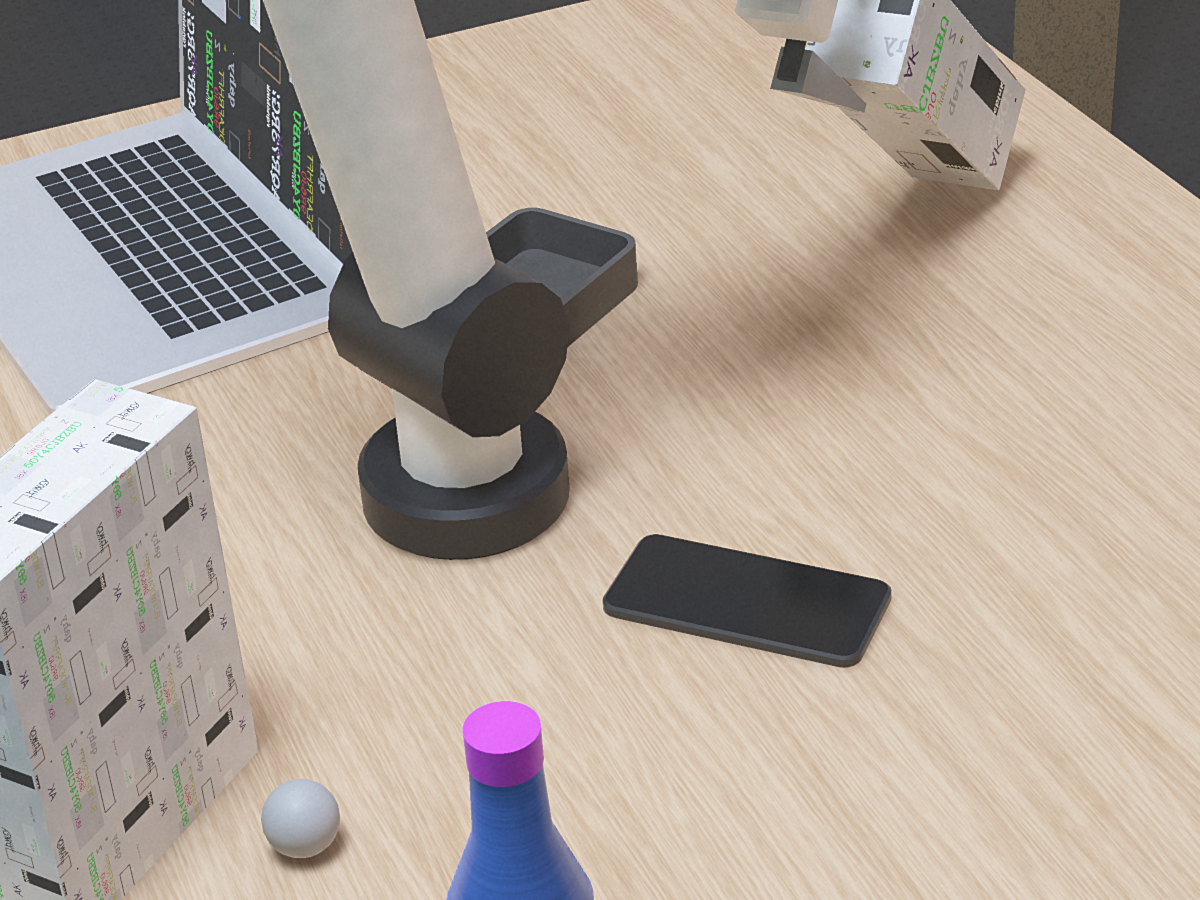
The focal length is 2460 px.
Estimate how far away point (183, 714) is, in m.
1.208
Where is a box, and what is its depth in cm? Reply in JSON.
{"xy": [926, 88], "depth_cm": 154.5}
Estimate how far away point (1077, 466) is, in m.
1.446
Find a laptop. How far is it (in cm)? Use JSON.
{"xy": [174, 228], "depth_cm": 171.2}
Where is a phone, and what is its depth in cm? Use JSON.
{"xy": [749, 600], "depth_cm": 134.8}
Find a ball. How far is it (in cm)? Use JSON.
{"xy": [300, 818], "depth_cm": 119.1}
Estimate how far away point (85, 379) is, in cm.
156.0
